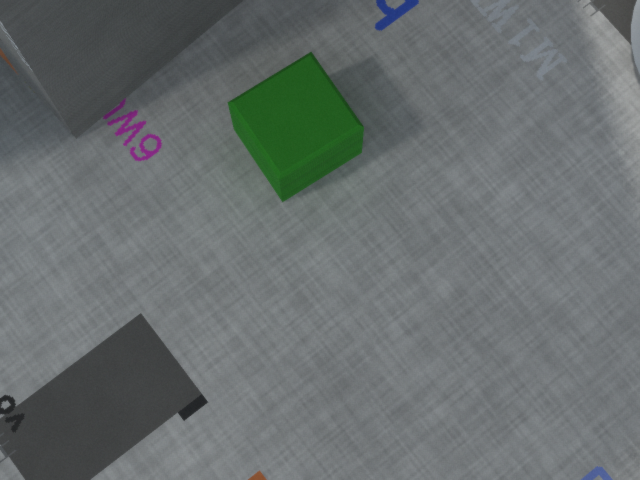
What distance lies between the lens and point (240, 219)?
407mm

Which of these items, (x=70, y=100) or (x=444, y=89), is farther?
(x=444, y=89)

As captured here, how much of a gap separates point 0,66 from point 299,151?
4.72 inches

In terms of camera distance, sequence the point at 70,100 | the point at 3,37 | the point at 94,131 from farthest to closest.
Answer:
the point at 94,131
the point at 70,100
the point at 3,37

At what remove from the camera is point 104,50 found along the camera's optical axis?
0.377 m

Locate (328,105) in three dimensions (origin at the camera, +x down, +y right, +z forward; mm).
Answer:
(-44, 3, 386)

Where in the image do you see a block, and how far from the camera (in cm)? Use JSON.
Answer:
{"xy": [297, 126], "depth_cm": 38.4}

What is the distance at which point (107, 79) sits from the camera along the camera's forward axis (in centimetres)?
39.5

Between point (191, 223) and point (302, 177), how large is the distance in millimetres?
43

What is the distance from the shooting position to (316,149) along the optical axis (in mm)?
382

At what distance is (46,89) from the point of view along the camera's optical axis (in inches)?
14.52

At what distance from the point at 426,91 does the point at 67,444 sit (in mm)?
174

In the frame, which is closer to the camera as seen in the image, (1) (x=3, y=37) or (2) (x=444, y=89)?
(1) (x=3, y=37)

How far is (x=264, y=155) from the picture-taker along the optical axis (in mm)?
383

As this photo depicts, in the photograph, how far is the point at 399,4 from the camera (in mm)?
426

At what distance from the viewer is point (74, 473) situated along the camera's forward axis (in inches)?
15.22

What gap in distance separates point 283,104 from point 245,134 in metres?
0.017

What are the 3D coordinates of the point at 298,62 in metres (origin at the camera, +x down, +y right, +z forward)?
(-0.059, -0.007, 0.389)
